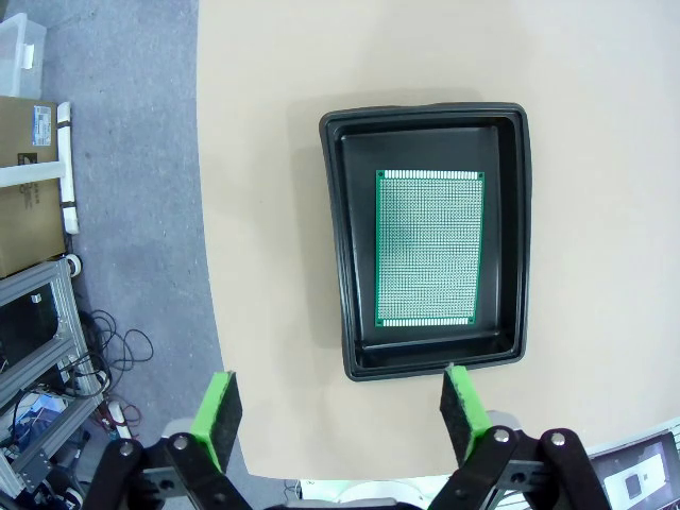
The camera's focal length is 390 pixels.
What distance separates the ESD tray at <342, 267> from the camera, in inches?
I'd estimate 10.0 in.

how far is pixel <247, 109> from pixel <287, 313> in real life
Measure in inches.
About 6.2 in, straight-line.

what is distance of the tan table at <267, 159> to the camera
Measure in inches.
Depth: 10.5 in.

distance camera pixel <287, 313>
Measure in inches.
About 11.7 in from the camera.

